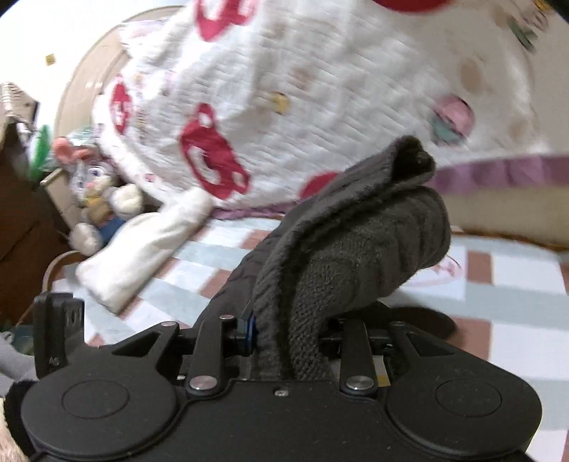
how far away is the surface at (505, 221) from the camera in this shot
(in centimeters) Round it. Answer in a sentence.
Seen from the camera, the surface at (505, 221) lies at a depth of 31 cm.
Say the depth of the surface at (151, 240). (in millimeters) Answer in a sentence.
From the viewpoint of this photo, the surface at (151, 240) is 587 mm away.
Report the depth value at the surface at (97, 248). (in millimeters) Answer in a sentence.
The estimated depth of the surface at (97, 248) from the camera is 742 mm.
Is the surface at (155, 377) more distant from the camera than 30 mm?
yes
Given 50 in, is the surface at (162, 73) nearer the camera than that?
yes
